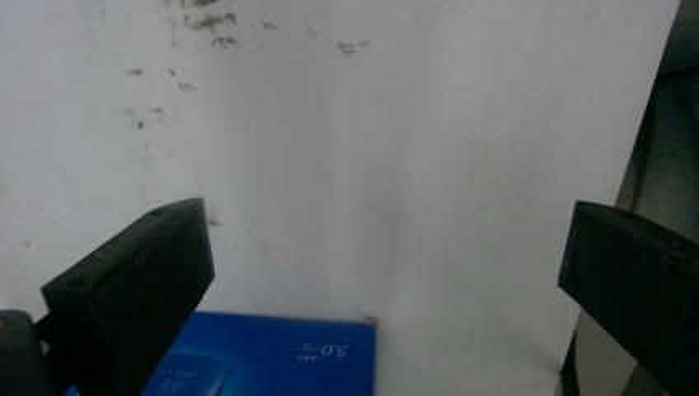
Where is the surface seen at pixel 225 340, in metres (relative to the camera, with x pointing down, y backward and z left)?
(0.101, -0.254, 0.089)

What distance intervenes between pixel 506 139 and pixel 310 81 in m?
0.118

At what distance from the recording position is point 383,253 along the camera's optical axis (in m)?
0.244

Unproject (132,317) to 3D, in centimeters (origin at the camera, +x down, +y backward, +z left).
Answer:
(2.2, -6.6, 4.0)

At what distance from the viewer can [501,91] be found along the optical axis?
19.6 centimetres

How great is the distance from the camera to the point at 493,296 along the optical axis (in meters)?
0.251

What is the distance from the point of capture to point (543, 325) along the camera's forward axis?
0.844 ft

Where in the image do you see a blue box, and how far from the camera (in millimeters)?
[272, 360], 238 millimeters

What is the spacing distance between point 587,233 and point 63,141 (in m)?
0.289

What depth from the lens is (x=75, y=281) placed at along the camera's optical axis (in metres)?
0.060

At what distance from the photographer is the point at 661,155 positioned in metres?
0.332

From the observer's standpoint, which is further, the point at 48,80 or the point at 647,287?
the point at 48,80

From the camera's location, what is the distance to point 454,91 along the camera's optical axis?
0.199 metres

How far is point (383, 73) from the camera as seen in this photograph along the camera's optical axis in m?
0.198

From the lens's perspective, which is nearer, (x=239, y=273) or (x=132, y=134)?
(x=132, y=134)

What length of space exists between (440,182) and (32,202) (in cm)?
28.6

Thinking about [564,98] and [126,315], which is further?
[564,98]

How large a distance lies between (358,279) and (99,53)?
0.214m
